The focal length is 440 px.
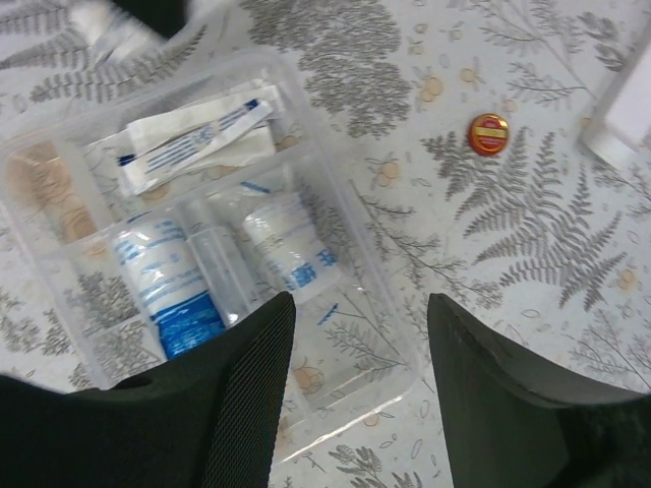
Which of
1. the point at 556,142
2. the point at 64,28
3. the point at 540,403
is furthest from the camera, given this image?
the point at 556,142

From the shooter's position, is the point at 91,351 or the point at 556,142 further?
the point at 556,142

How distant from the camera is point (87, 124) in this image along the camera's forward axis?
0.249 m

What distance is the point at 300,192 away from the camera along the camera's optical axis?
0.260m

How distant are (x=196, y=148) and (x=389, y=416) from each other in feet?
0.616

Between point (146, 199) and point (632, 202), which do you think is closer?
point (146, 199)

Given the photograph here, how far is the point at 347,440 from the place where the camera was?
0.259m

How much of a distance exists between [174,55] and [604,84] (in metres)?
0.273

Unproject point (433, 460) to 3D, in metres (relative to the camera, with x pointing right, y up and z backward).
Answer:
(0.067, -0.133, -0.264)

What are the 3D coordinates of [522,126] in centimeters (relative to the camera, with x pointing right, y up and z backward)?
(12.7, 7.6, -27.4)

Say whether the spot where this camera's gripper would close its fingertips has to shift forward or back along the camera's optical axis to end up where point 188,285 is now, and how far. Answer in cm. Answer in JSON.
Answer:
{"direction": "forward", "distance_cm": 7.5}

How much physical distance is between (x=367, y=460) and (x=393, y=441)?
1.9 cm

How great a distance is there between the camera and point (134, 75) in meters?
0.252

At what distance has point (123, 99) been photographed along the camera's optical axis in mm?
251

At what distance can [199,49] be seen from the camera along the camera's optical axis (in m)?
0.256

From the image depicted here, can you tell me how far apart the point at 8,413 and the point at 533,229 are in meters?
0.286

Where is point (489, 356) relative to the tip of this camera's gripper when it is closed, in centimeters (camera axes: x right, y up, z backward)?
(2.2, -0.3, 6.1)

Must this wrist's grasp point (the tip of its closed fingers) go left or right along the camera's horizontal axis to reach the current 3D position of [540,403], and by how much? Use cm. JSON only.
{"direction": "right", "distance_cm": 1.7}

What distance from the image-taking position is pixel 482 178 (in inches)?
10.66

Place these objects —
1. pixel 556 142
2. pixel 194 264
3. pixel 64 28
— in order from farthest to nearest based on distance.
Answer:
1. pixel 556 142
2. pixel 64 28
3. pixel 194 264

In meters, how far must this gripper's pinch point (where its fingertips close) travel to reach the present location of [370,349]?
0.122

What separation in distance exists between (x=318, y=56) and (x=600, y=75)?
0.189 meters

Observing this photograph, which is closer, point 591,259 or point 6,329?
point 6,329

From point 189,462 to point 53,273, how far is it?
0.221m

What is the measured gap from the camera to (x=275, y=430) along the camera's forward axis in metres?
0.122

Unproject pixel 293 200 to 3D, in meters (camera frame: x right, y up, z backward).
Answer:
(-0.016, 0.022, -0.229)

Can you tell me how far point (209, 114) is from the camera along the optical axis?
9.56 inches
